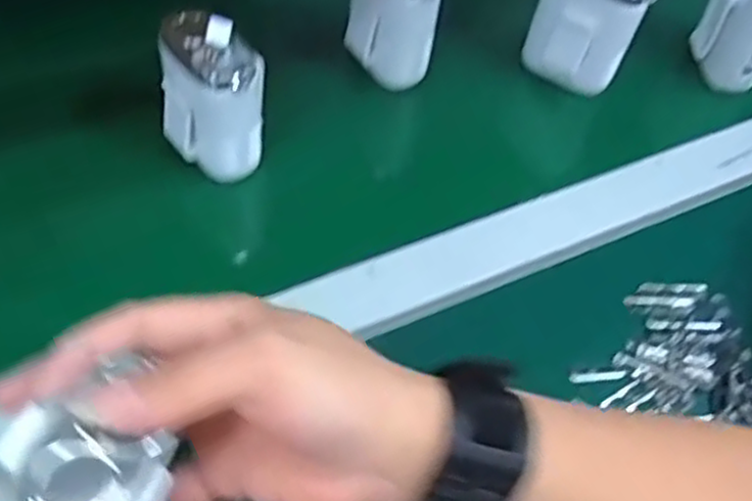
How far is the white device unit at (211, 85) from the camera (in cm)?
45.2
